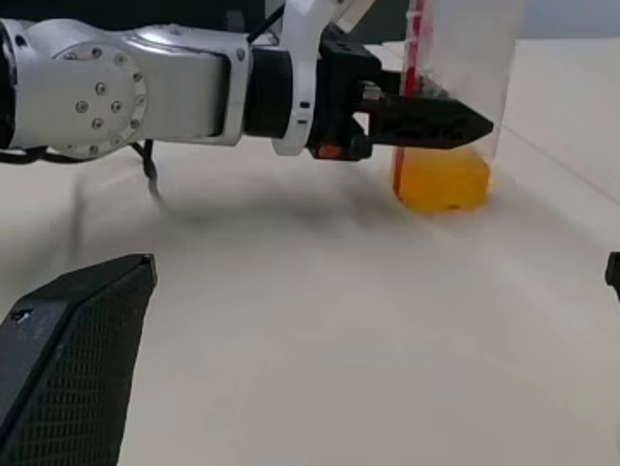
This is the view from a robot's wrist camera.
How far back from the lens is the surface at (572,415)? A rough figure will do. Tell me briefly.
Roughly 24 cm from the viewpoint.

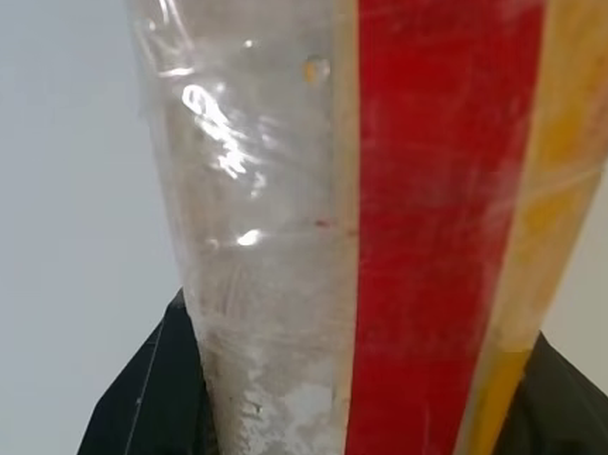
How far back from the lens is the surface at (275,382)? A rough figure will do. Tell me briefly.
Roughly 7 cm from the viewpoint.

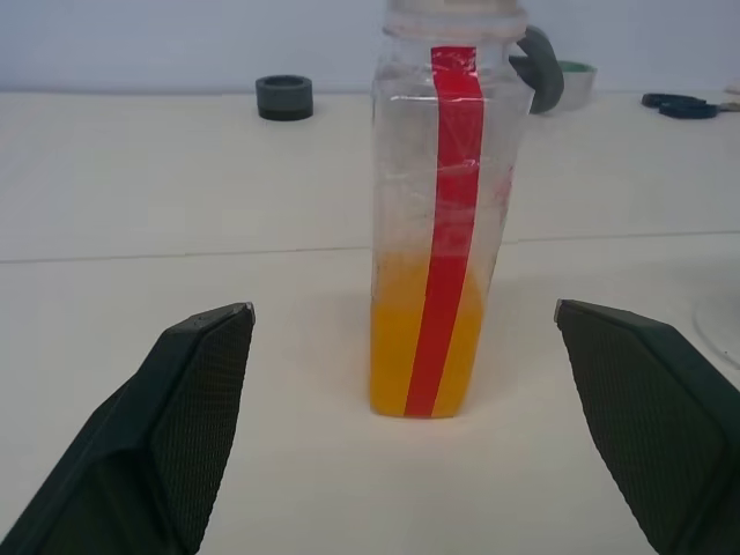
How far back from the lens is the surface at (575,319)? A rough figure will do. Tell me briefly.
Roughly 10 cm from the viewpoint.

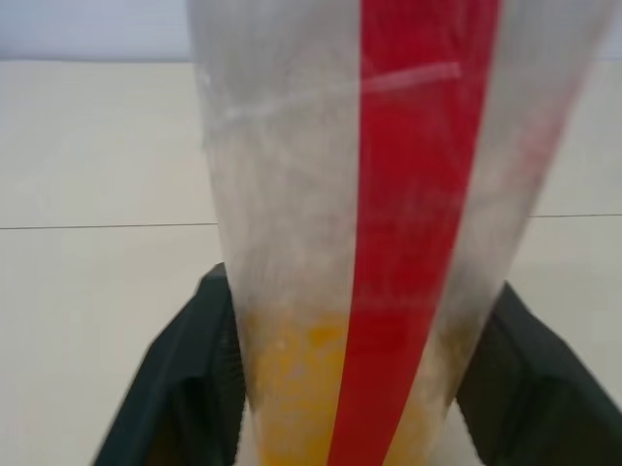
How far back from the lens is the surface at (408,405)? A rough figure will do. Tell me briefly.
Roughly 7 cm from the viewpoint.

